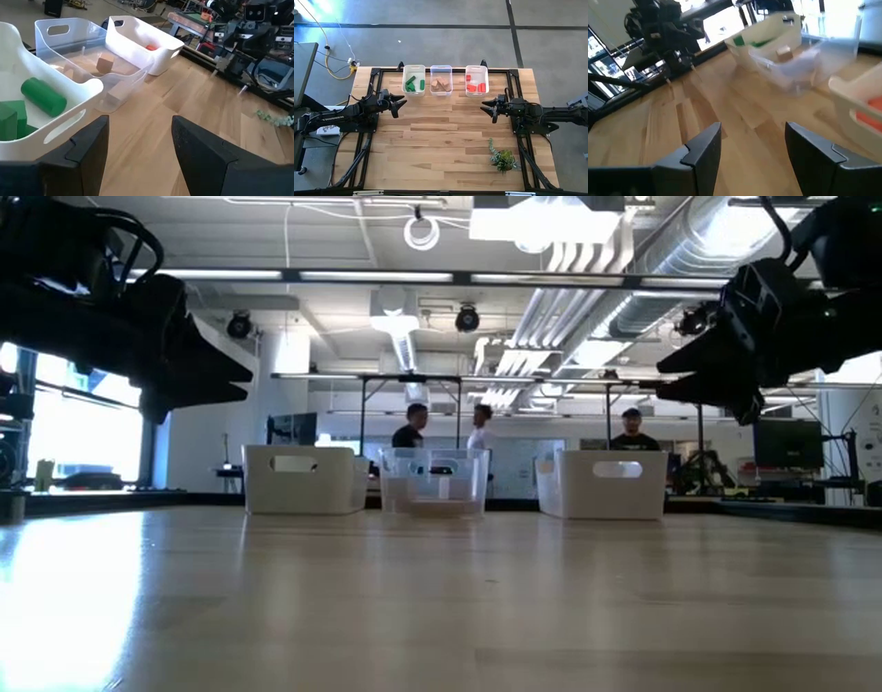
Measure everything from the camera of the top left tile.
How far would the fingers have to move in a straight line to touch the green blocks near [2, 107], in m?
0.127 metres
